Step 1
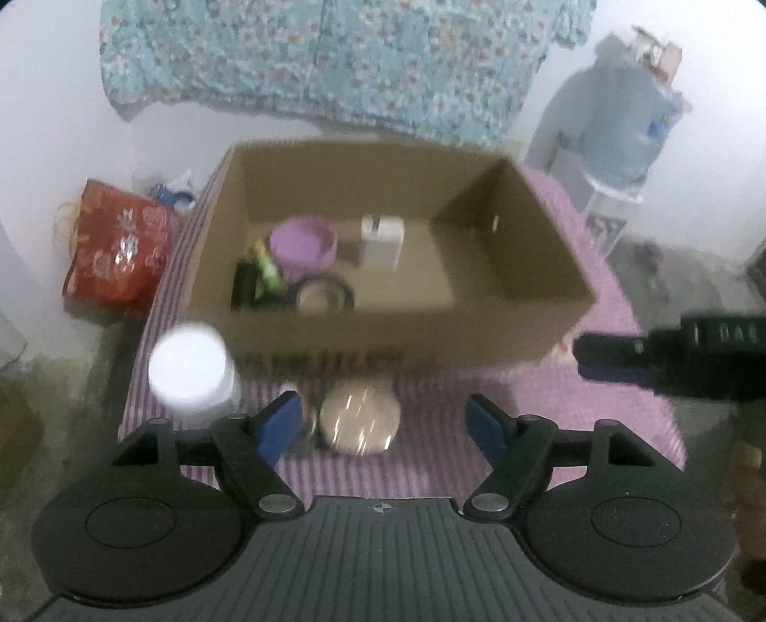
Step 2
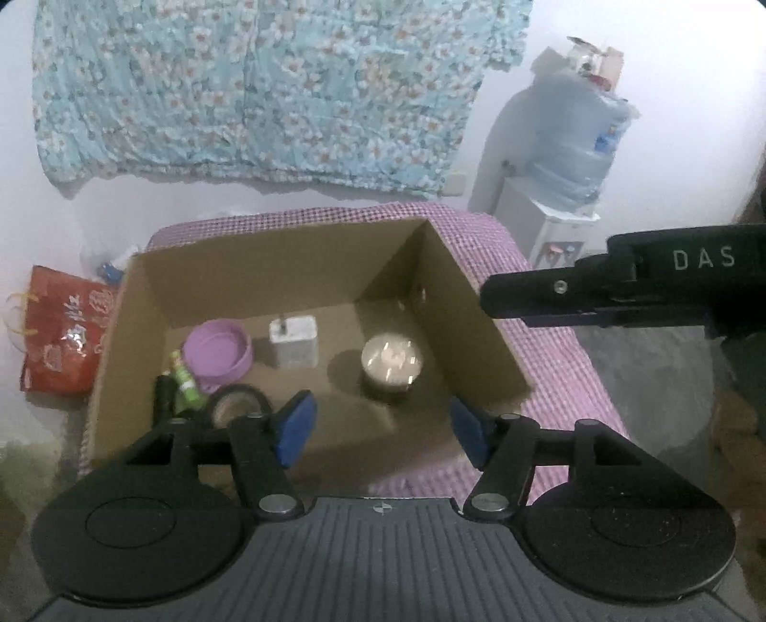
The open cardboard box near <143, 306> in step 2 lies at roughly 28.5 cm from the camera.
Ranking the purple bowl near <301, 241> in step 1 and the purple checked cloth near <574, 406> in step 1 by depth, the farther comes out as the purple bowl.
